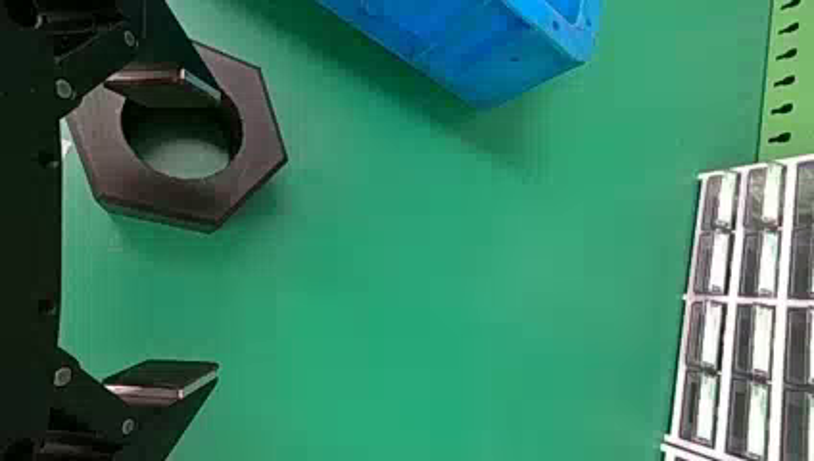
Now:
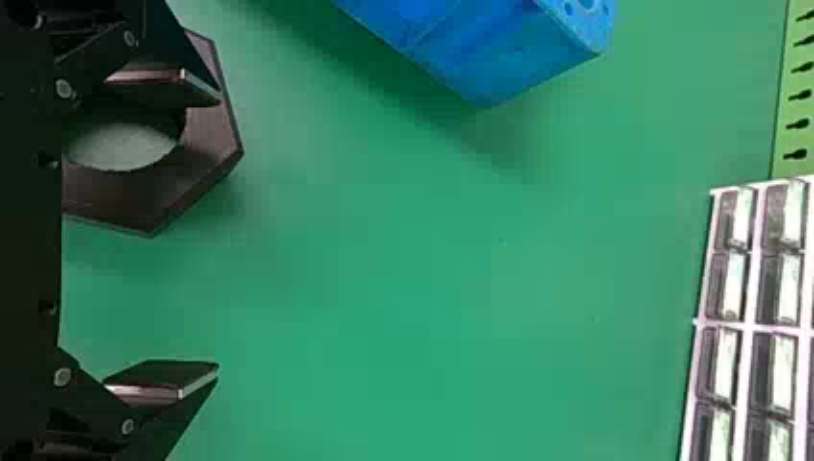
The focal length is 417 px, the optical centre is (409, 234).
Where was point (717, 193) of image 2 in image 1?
[703, 177]
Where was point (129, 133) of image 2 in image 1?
[189, 146]
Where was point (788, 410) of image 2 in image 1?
[766, 372]
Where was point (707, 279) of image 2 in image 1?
[695, 258]
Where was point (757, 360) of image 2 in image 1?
[740, 329]
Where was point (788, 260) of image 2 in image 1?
[767, 237]
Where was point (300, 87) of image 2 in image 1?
[325, 99]
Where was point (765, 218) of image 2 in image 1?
[747, 199]
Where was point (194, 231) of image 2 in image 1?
[245, 227]
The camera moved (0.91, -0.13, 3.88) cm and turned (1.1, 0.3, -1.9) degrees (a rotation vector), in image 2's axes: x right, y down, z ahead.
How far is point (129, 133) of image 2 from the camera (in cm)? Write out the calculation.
In image 1: (189, 146)
Lens distortion: small
With the camera's turn undone = (189, 146) rotated by (-1.1, -0.3, 1.9) degrees = (190, 147)
Shift in x = 190 - 129 = 61 px
Pixels from centre = 190 - 409 = -219 px
Depth = (focal length * move right - pixels from centre * move ahead) / shift = (417 * 0.91 - (-219) * 3.88) / 61 = (379.47 - (-849.72)) / 61 = 1229.19 / 61 = 20.2 cm
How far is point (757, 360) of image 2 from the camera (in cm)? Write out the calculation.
In image 1: (740, 329)
Lens distortion: small
With the camera's turn undone = (740, 329) rotated by (-1.1, -0.3, 1.9) degrees = (735, 348)
Shift in x = 735 - 757 = -22 px
Pixels from centre = 735 - 409 = 326 px
Depth = (focal length * move right - pixels from centre * move ahead) / shift = (417 * 0.91 - 326 * 3.88) / (-22) = (379.47 - 1264.88) / (-22) = -885.41 / (-22) = 40.2 cm
